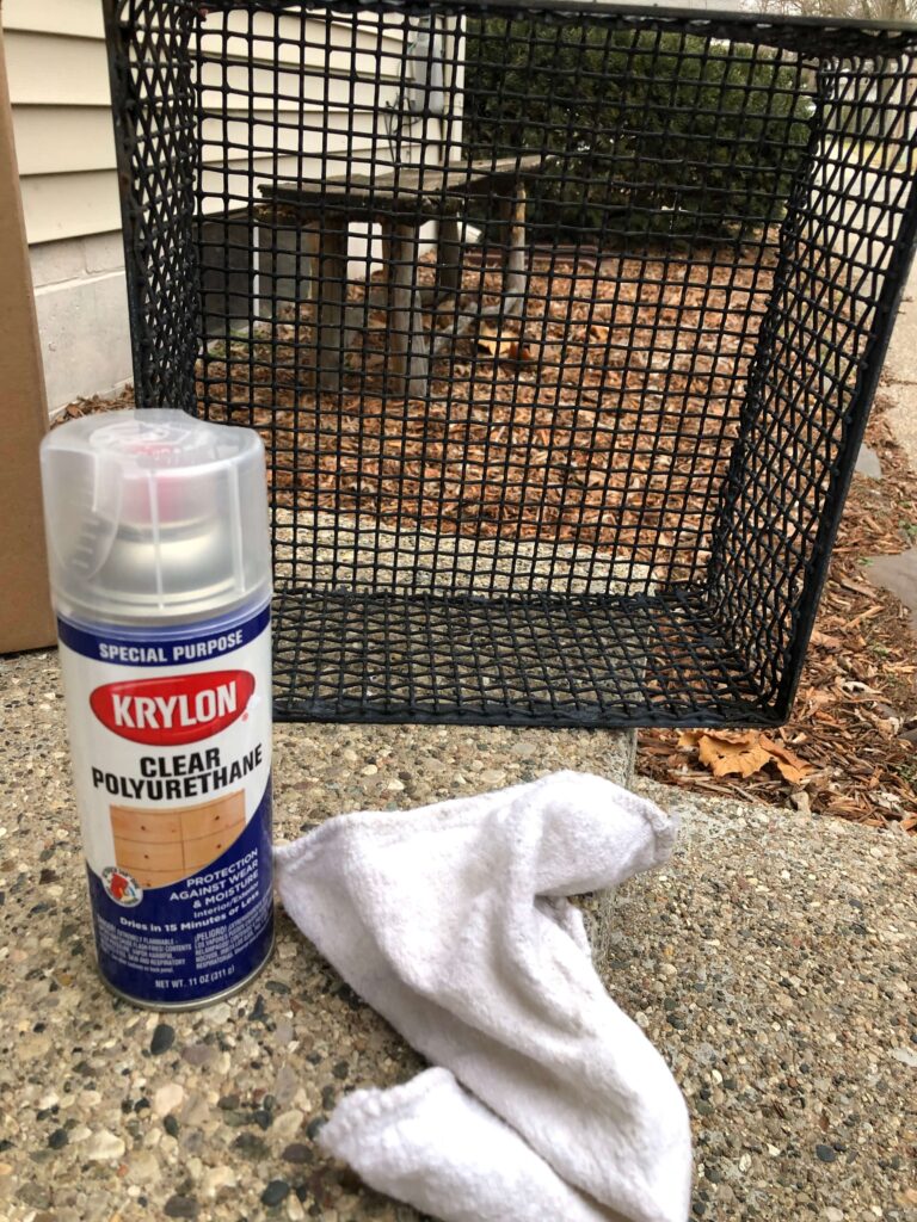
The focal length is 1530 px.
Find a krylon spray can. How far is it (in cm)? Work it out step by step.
Location: (168, 695)
Opposite edges: (149, 411), (189, 1003)
Apparent span = sqrt((189 - 149)**2 + (1003 - 411)**2) = 593 px
Real span ~ 19.0 cm
Depth = focal length * real span / apparent span = 1530 * 19.0 / 593 = 49.0 cm
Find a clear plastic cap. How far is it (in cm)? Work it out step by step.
Location: (154, 514)
Opposite edges: (44, 495), (269, 542)
Apparent span = sqrt((269 - 44)**2 + (542 - 495)**2) = 230 px
Real span ~ 7.1 cm
Depth = focal length * real span / apparent span = 1530 * 7.1 / 230 = 47.2 cm
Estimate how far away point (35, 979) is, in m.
0.553
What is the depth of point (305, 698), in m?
0.711
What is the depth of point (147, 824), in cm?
50.1
